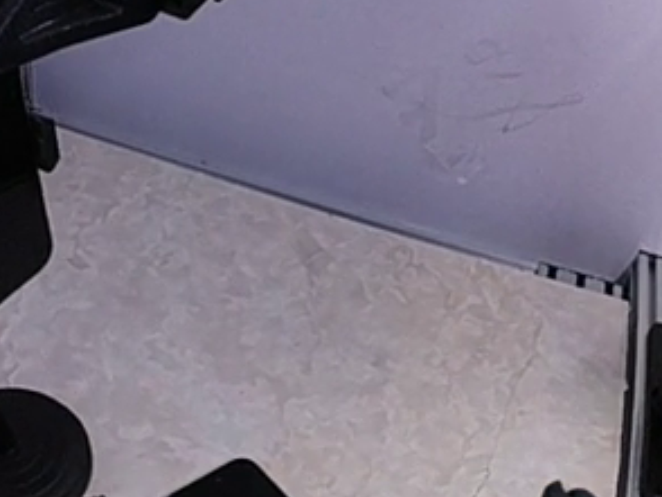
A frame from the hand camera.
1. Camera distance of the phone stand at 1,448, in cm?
47.2cm
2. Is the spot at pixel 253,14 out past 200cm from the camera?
no
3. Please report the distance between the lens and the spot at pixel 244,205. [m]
0.759m
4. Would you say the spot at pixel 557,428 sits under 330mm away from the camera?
no
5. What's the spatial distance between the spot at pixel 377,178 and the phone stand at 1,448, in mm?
487mm
